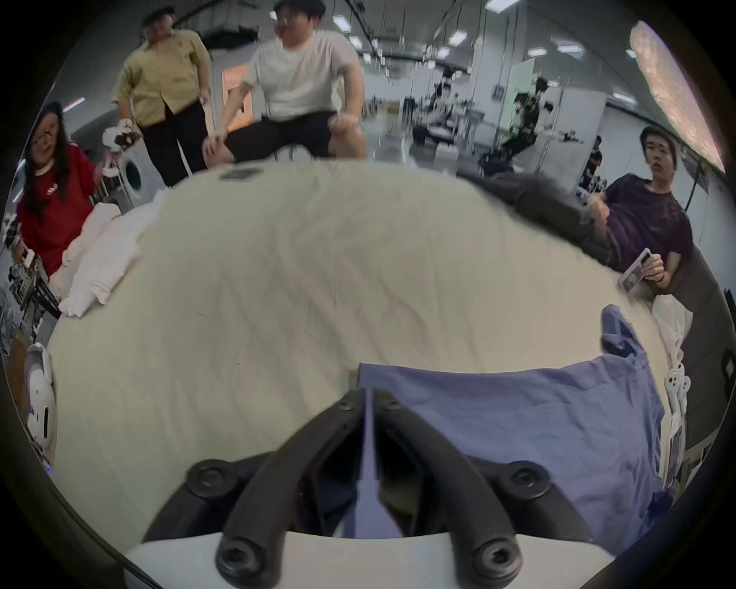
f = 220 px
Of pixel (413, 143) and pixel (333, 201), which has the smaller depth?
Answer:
pixel (333, 201)
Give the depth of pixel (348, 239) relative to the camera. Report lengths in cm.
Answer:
32.6
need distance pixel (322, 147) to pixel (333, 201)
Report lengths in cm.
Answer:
64.3
